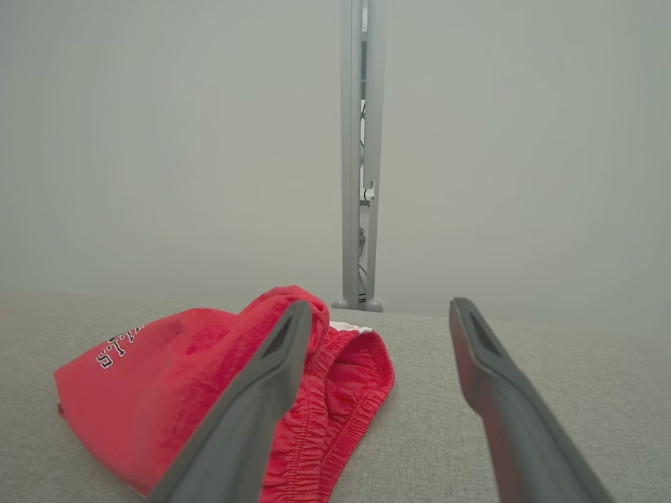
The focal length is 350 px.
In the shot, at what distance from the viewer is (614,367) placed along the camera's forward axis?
32.3cm

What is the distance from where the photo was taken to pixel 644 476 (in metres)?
0.200

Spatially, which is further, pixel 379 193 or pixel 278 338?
pixel 379 193

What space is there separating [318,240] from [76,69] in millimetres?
546

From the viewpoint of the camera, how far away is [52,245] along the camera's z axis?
83.0 cm

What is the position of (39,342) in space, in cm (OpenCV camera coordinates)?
(-30.7, 9.5, 37.7)

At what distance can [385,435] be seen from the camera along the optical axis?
245mm

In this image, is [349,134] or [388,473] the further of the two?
[349,134]

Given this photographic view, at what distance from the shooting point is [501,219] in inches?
24.64

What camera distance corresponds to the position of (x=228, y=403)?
0.070m

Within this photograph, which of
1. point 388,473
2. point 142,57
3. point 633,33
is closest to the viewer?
point 388,473

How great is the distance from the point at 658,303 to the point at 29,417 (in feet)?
3.063

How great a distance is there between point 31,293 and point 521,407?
2.215 feet

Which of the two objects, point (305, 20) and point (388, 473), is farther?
point (305, 20)

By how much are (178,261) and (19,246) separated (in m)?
0.391

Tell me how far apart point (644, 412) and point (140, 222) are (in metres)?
0.872

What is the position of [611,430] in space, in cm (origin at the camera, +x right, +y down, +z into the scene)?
(22.2, 14.5, 24.0)

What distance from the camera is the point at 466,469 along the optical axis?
0.708 ft

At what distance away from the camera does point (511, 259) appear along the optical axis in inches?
25.24

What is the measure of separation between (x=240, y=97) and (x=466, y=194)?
0.447 meters

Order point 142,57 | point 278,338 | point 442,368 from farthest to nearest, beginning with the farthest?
point 142,57
point 442,368
point 278,338

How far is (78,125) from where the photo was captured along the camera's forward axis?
0.734m

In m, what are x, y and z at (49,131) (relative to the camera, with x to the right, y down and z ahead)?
(-0.567, -0.237, 0.749)
